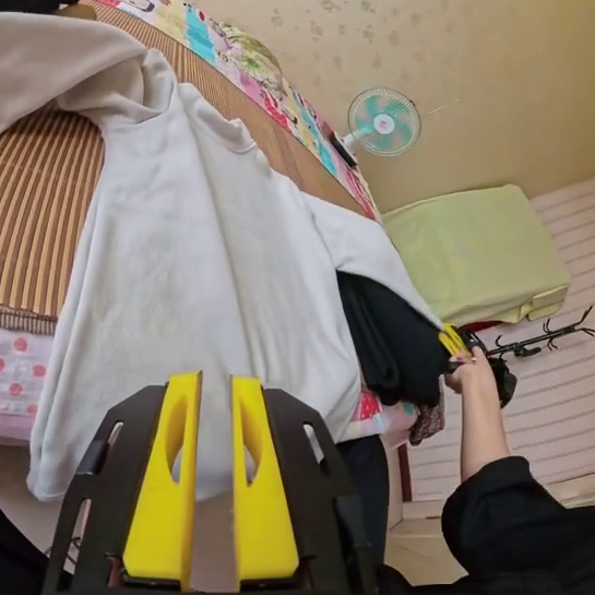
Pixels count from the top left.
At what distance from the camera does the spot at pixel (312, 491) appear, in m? 0.071 m
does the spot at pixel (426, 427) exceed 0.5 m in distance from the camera yes
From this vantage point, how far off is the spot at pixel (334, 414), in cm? 40.8 cm
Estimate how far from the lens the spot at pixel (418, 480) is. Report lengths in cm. 243.8 cm
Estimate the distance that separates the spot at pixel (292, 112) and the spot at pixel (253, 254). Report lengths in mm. 1067 mm
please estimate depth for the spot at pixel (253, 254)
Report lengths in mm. 401 mm
